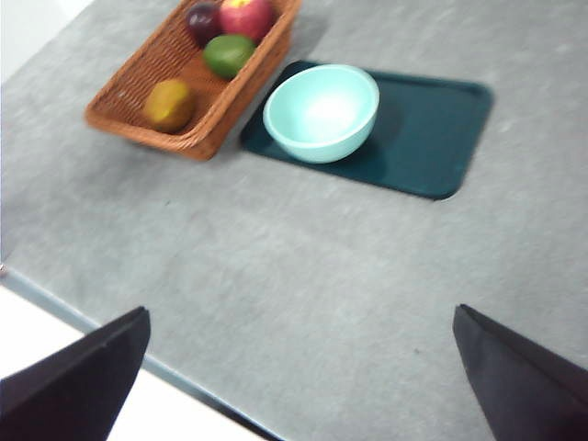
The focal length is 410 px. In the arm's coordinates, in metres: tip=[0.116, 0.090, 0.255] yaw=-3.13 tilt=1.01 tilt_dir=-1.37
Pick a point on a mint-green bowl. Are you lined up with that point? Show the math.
Mint-green bowl: pixel (319, 115)
Going straight down, the gripper lands at: (392, 437)
Gap right in the picture ≈ -0.041 m
Gap up in the picture ≈ 0.334 m
Picture right, in the arm's axes = (cos(yaw), sin(yaw)) = (cos(-3.13), sin(-3.13)) = (-1.000, -0.012)
Picture up, in the arm's axes = (-sin(yaw), cos(yaw)) = (0.012, -1.000)
Move = gap right × picture right + gap up × picture up = -0.041 × (-1.000, -0.012) + 0.334 × (0.012, -1.000) = (0.045, -0.334) m
New position = tip + move = (0.116, 0.090) + (0.045, -0.334) = (0.161, -0.244) m
Distance to move = √(0.045² + (-0.334)²) = 0.337 m
Lined up (within 0.02 m)? 0.337 ≥ 0.02, so no
